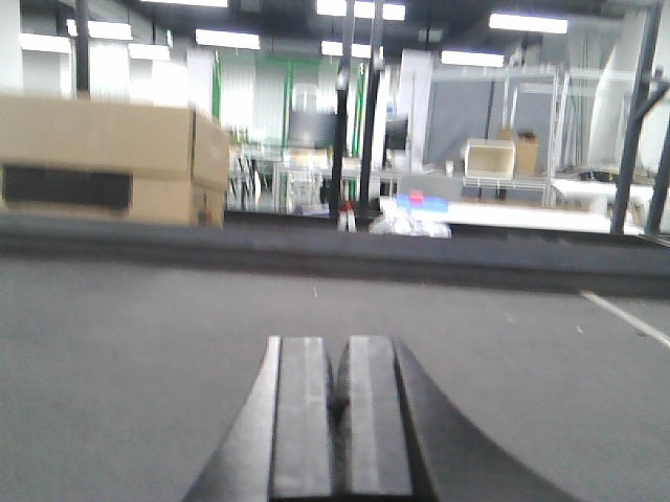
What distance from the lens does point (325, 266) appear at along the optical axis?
0.991 meters

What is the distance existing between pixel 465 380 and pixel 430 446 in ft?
1.737

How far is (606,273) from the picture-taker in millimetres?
967

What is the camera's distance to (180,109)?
947mm

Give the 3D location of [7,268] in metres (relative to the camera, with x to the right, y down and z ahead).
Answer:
(-0.589, 0.061, 0.940)

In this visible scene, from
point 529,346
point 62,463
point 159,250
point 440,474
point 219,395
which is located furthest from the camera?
point 159,250

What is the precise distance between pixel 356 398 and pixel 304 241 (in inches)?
34.79

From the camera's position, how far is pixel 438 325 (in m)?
0.739

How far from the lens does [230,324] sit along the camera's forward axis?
0.698 metres

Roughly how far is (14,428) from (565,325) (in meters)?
0.689

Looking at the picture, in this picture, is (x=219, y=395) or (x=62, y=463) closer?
(x=62, y=463)

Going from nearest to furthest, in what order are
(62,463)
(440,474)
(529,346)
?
(440,474) → (62,463) → (529,346)

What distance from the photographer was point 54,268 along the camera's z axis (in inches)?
37.52

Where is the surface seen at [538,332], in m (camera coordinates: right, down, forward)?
(0.286, 0.138, 0.731)

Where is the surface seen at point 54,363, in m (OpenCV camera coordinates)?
(-0.300, 0.139, 0.560)

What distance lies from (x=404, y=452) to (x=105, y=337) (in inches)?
24.98

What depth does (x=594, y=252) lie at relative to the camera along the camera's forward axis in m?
0.962

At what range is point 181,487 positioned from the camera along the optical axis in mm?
373

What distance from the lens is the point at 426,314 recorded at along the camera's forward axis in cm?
78.6

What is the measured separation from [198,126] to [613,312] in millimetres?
799

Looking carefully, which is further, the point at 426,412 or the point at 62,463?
the point at 62,463

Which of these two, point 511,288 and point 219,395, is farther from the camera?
point 511,288

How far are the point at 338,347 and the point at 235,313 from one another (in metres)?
0.184
